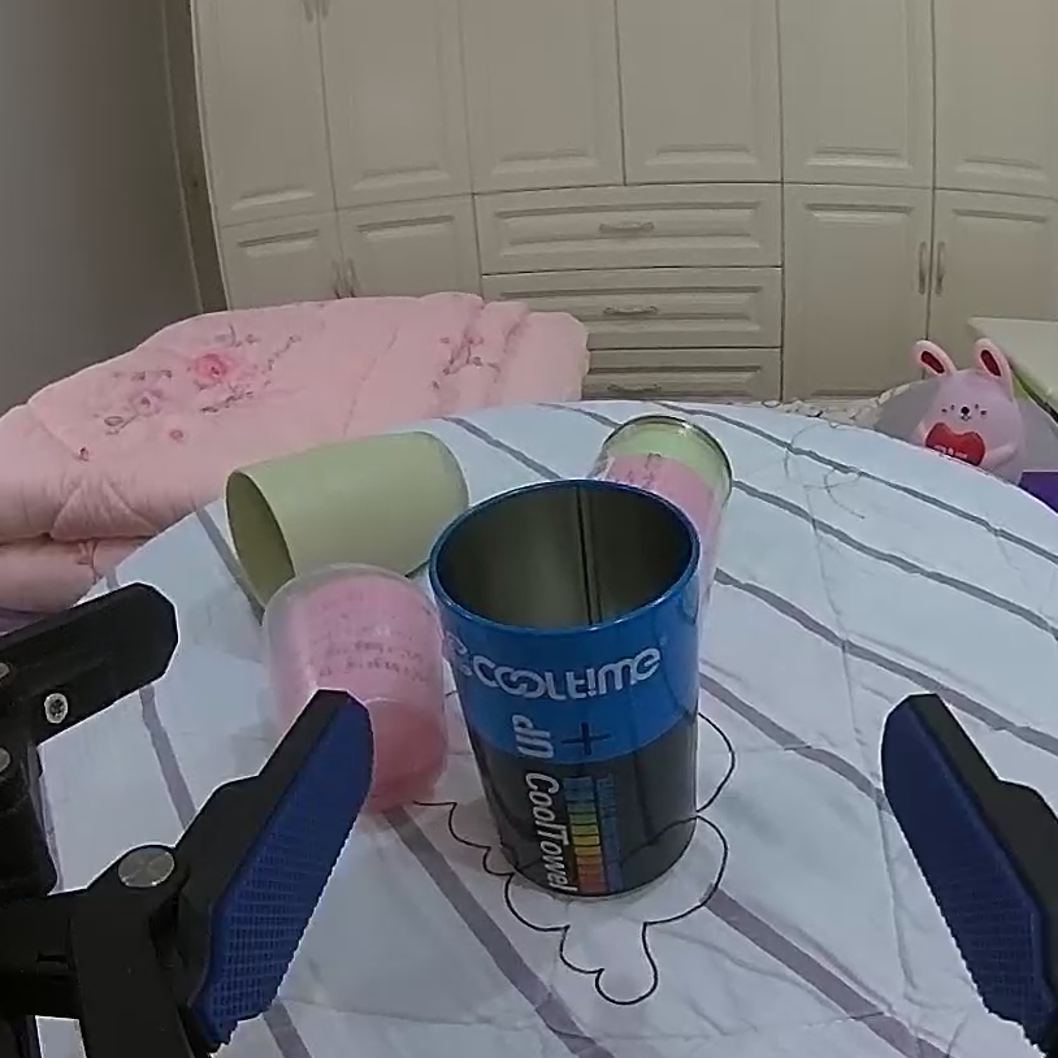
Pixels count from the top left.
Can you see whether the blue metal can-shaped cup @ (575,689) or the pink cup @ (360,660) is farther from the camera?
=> the pink cup
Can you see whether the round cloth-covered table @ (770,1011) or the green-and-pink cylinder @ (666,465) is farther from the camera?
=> the green-and-pink cylinder
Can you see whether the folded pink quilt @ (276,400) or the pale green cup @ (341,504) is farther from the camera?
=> the folded pink quilt
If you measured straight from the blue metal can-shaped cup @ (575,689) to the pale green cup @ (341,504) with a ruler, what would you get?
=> approx. 20.1 centimetres
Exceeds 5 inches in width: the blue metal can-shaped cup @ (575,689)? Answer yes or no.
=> no
